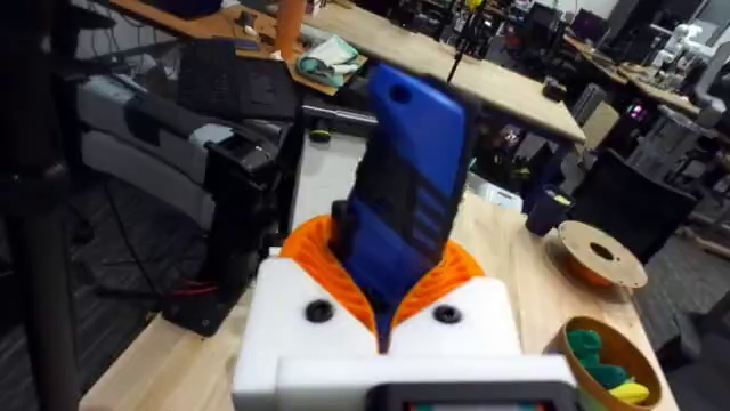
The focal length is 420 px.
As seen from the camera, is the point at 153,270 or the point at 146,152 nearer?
the point at 146,152

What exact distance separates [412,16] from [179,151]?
2.78 metres

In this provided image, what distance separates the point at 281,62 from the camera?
4.084 ft

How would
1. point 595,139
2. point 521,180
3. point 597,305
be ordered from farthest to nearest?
point 595,139, point 521,180, point 597,305

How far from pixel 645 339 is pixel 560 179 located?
153.8 centimetres

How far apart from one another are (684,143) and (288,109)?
10.749 feet

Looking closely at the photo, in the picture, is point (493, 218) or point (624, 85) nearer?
point (493, 218)

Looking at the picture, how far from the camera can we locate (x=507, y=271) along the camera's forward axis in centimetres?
81.8

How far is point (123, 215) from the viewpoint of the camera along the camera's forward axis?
1.79 m

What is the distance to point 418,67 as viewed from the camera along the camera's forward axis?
2199 millimetres

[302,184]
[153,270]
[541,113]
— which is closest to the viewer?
[302,184]

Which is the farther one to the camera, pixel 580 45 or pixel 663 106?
pixel 580 45

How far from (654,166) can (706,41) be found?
2.37 metres

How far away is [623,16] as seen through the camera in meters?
5.48

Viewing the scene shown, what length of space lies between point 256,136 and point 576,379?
50.7 cm

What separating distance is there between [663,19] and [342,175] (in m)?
6.45

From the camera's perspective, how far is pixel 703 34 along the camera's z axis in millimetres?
4519

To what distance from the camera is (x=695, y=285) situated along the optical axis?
115.27 inches

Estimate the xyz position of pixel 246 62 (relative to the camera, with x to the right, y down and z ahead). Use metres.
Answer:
(-0.344, -0.383, 1.165)

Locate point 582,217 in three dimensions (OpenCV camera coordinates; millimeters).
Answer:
(984, 83, 1938)

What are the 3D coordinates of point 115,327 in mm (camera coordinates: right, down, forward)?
(-853, 428, 1397)

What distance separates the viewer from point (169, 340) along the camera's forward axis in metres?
0.48

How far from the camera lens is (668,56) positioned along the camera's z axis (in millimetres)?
4255
